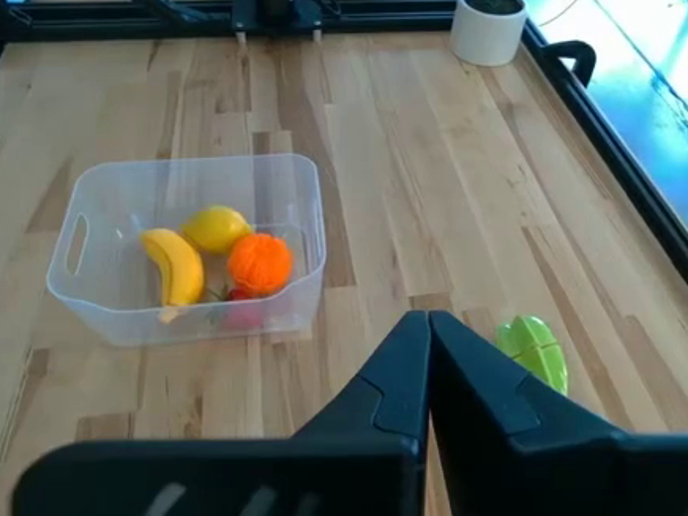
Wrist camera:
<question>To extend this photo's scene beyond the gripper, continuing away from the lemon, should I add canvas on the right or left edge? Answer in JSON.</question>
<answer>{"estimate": "right"}</answer>
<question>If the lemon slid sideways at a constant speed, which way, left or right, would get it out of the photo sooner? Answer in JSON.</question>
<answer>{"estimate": "left"}</answer>
